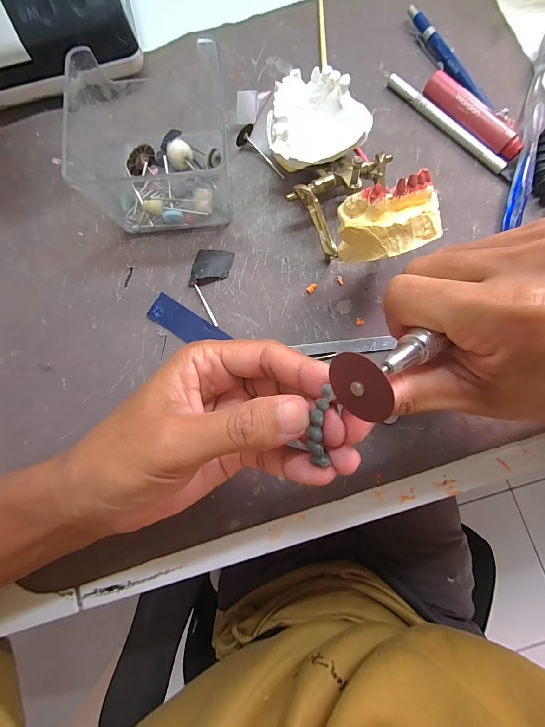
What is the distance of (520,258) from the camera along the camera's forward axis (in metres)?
0.110

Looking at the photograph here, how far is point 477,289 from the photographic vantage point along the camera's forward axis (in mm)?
110

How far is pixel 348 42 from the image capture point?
0.858 ft

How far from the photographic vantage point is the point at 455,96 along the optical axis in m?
0.233

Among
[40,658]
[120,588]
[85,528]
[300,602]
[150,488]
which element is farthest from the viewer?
[40,658]

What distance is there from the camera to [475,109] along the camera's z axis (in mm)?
229

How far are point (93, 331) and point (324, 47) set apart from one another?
11.74 inches

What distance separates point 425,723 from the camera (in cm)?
18.8

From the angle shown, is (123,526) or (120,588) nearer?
(123,526)

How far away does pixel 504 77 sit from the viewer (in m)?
0.253

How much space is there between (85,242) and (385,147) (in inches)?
9.73

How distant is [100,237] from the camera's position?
0.240m

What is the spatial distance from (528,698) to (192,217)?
38.9cm

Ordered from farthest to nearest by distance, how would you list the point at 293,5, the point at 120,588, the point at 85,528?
1. the point at 293,5
2. the point at 120,588
3. the point at 85,528

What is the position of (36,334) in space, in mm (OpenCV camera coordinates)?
(-174, -21, 229)

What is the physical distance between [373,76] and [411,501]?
13.12 inches

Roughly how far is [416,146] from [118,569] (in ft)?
1.237

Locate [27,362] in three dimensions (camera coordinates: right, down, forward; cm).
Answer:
(-17.8, -0.1, 22.6)

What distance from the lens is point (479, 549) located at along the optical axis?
0.560 metres

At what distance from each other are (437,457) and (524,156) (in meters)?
0.231

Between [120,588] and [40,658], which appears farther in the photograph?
[40,658]

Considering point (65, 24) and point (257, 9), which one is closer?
point (65, 24)

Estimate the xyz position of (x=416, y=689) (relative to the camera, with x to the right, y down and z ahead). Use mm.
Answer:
(95, 214, 204)
